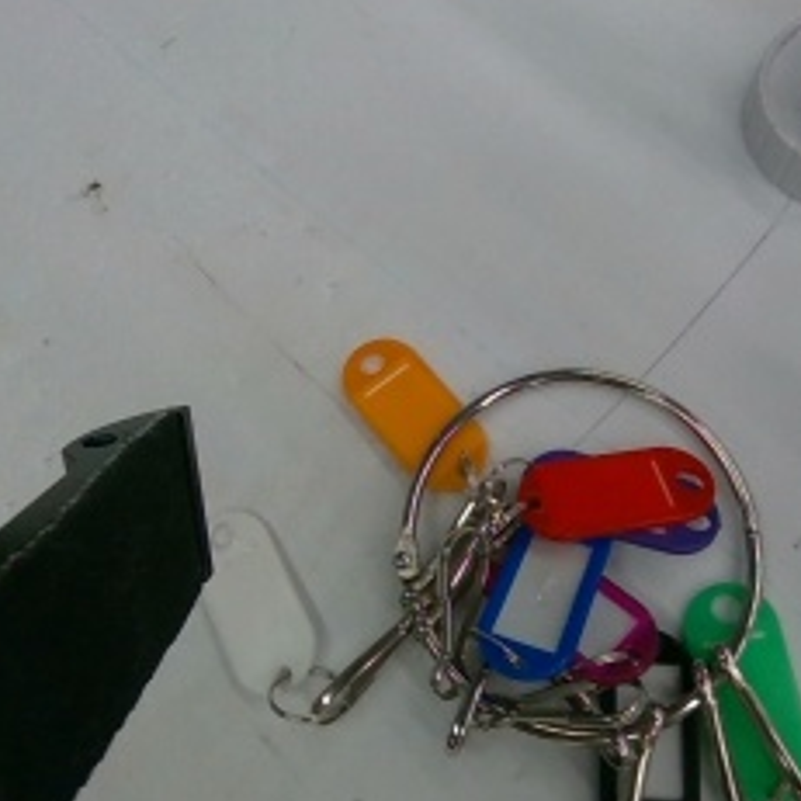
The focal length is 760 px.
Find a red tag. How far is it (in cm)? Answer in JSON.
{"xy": [598, 497], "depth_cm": 17.5}
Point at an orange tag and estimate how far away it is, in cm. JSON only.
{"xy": [400, 397], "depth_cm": 19.9}
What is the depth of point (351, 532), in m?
0.192
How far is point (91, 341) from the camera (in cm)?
21.7
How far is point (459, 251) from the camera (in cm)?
21.3
